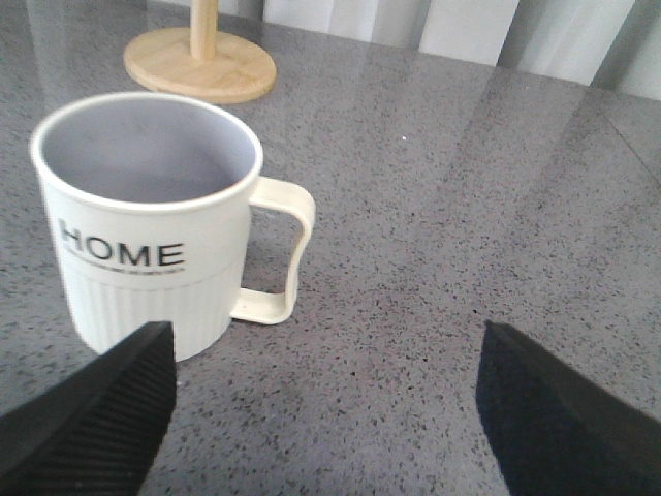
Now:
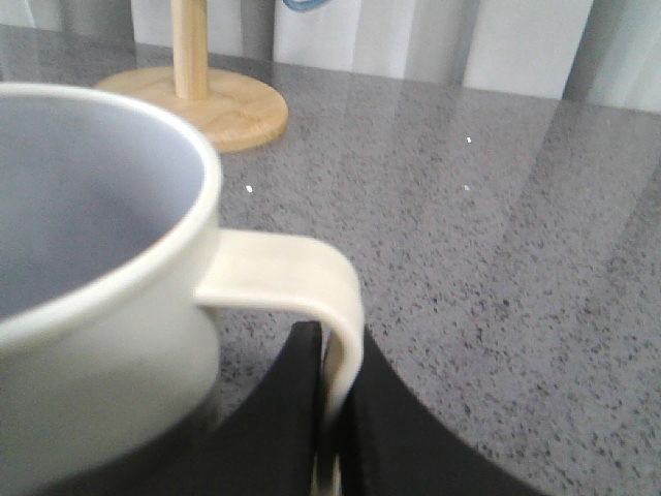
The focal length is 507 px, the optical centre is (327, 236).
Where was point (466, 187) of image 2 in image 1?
[403, 137]
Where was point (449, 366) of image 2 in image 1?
[371, 247]
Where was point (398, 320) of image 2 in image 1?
[343, 222]
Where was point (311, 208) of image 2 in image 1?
[292, 148]
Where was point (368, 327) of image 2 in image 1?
[324, 224]
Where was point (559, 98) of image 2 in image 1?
[494, 65]
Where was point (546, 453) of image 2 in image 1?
[416, 290]
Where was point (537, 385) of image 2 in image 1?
[420, 259]
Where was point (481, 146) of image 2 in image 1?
[421, 105]
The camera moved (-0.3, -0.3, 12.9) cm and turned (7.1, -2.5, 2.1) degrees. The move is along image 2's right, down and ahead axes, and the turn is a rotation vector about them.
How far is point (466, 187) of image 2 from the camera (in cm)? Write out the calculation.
Match in image 1: (403, 137)
Lens distortion: small
With the camera's turn undone = (403, 137) rotated by (-7.1, 2.5, -2.1) degrees = (422, 197)
Parallax in x = 422 − 466 = -44 px
Pixels from centre = 422 − 327 = 95 px
Depth = (focal length × move right − pixels from centre × move ahead) / parallax = (507 × (-0.3) − 95 × 12.9) / (-44) = (-152.1 − 1225.5) / (-44) = -1377.6 / (-44) = 31.3 cm
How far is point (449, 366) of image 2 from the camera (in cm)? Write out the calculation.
Match in image 1: (371, 247)
Lens distortion: small
With the camera's turn undone = (371, 247) rotated by (-7.1, 2.5, -2.1) degrees = (396, 308)
Parallax in y = 308 − 366 = -58 px
Pixels from centre = 308 − 236 = 72 px
Depth = (focal length × move down − pixels from centre × move ahead) / parallax = (507 × (-0.3) − 72 × 12.9) / (-58) = (-152.1 − 928.8) / (-58) = -1080.9 / (-58) = 18.6 cm
